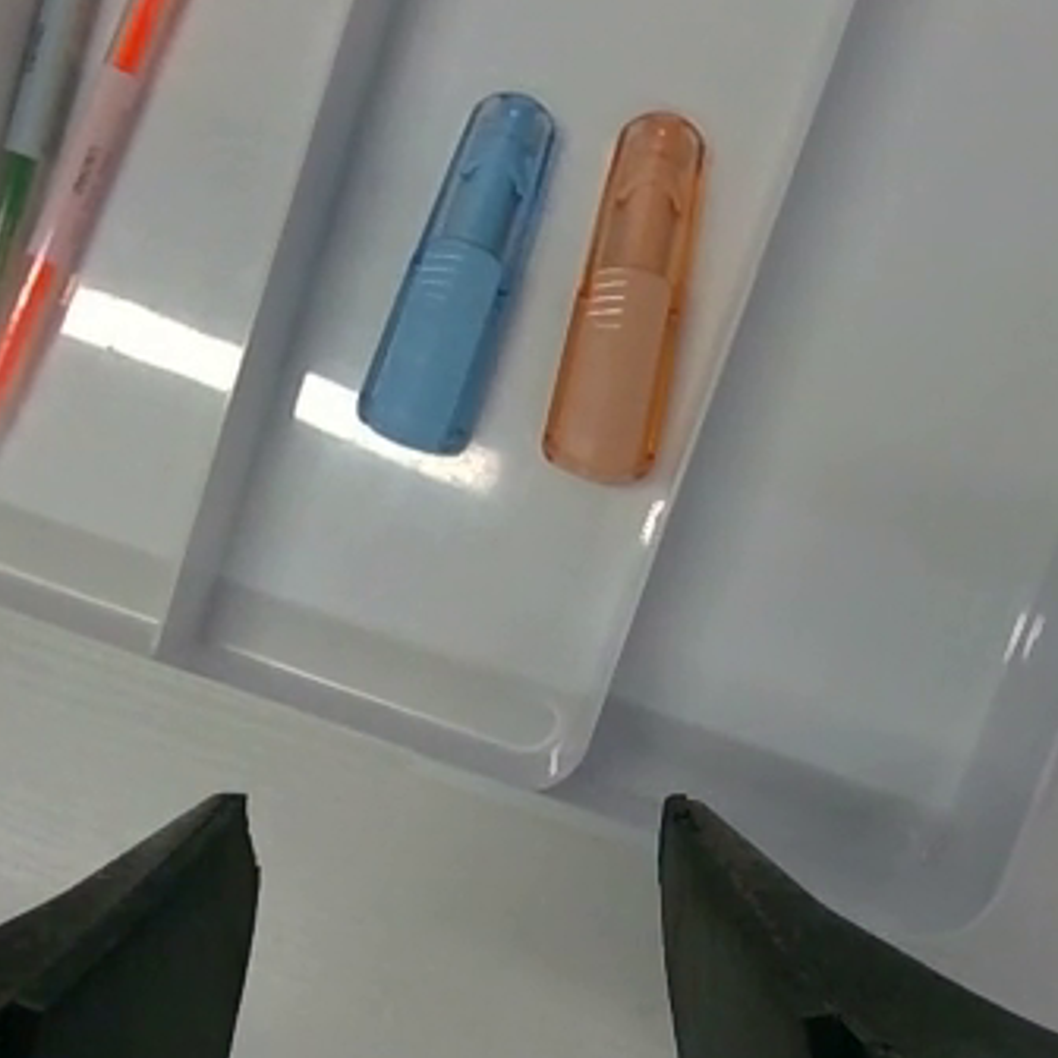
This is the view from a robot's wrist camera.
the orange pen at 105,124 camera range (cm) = 29.4
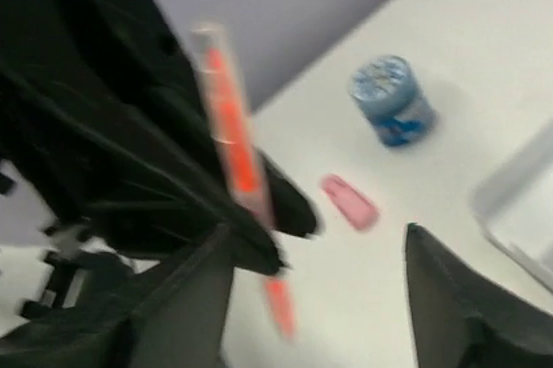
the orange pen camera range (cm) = 13.4
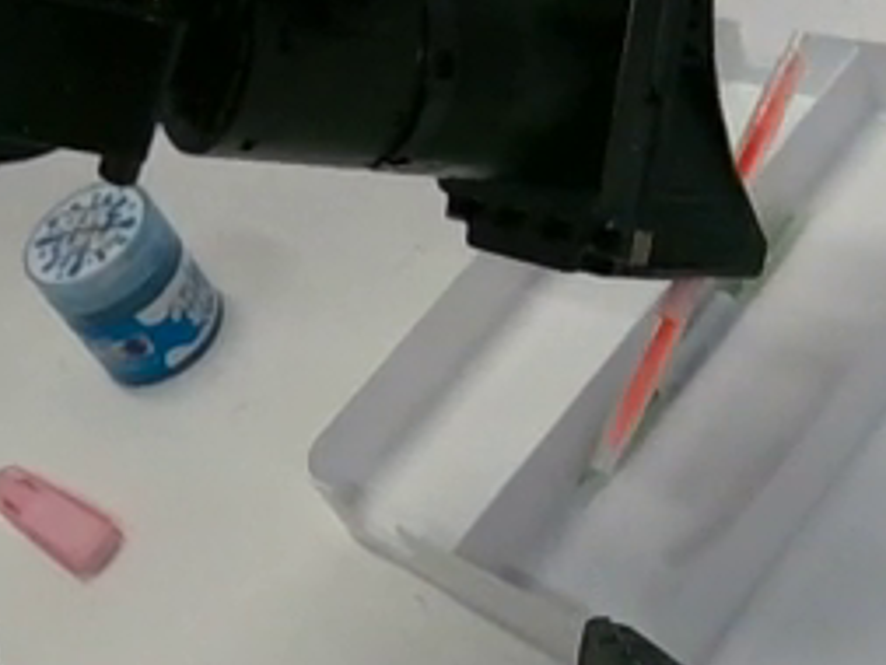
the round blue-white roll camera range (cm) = 58.0
